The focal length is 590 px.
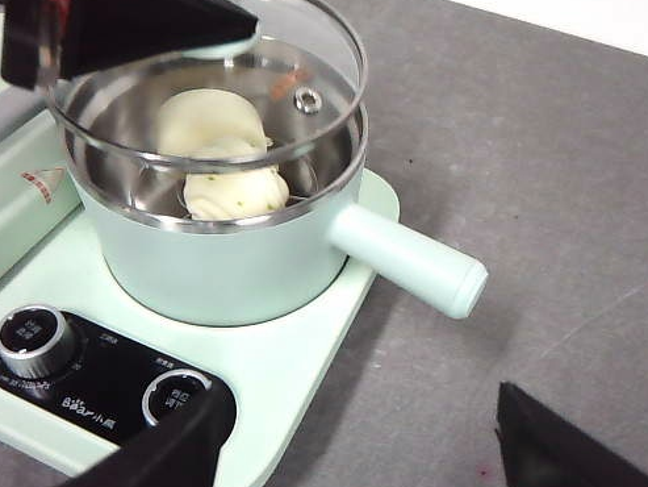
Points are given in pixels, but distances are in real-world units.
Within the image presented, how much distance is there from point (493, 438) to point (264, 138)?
8.87 inches

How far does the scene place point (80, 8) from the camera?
9.14 inches

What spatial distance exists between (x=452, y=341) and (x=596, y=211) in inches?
7.56

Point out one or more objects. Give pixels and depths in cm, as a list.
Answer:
- black control panel [105,382]: 30.7 cm

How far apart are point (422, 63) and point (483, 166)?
0.16 meters

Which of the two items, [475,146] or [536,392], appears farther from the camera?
[475,146]

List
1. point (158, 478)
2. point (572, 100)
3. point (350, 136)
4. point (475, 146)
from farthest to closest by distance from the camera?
point (572, 100) → point (475, 146) → point (350, 136) → point (158, 478)

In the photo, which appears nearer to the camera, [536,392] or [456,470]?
[456,470]

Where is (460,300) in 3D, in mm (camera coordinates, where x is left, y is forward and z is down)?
(-65, 280, 27)

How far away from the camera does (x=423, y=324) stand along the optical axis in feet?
1.34

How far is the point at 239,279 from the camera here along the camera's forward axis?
30.5 centimetres

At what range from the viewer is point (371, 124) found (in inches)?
21.73

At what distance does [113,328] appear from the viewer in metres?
0.33

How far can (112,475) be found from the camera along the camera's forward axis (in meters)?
0.09

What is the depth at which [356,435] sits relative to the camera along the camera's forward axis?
35.4 cm

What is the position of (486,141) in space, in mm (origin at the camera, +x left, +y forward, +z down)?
(-150, 543, -94)

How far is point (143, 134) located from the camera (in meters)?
0.33

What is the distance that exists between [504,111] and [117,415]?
44.7 cm
